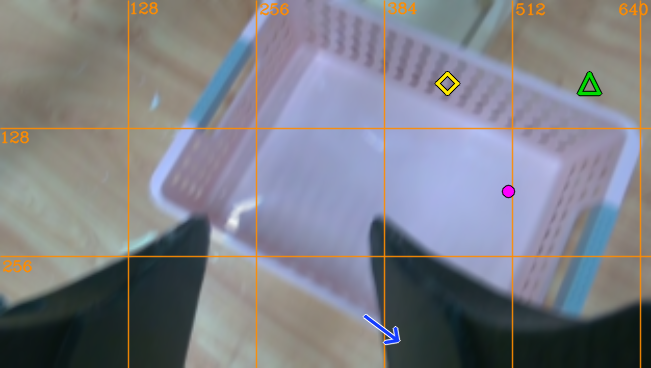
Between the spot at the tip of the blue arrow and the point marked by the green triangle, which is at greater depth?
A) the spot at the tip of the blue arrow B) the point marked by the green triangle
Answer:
B)
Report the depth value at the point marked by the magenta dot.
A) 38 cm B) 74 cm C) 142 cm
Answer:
A)
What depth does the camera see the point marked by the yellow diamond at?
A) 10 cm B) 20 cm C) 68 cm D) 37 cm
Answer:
D)
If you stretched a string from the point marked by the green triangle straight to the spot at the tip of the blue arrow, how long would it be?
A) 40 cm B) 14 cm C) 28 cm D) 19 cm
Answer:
A)
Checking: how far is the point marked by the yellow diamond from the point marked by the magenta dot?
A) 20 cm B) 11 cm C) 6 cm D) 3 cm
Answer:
B)
